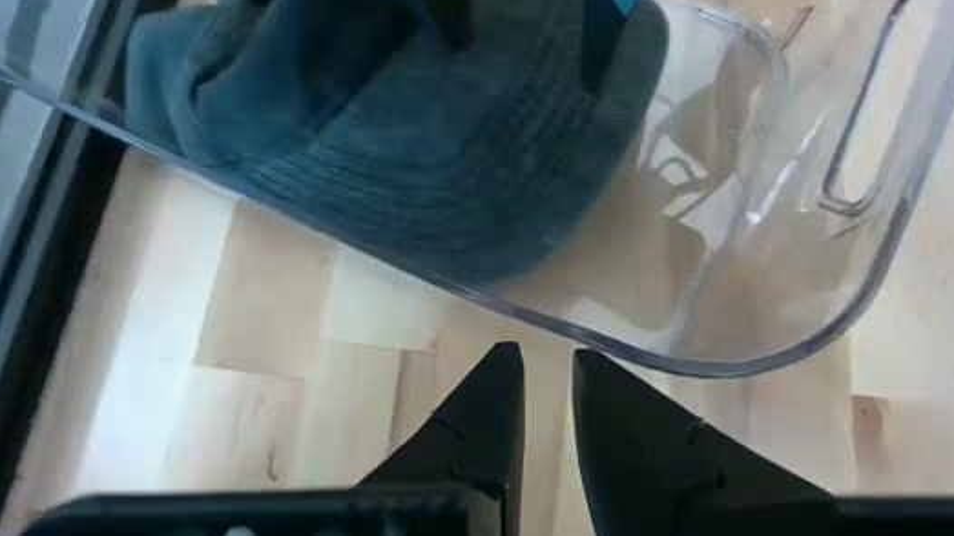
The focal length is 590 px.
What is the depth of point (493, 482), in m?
0.06
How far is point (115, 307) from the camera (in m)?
0.22
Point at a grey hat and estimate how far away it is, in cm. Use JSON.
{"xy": [440, 154], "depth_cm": 17.8}
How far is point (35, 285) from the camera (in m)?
0.21
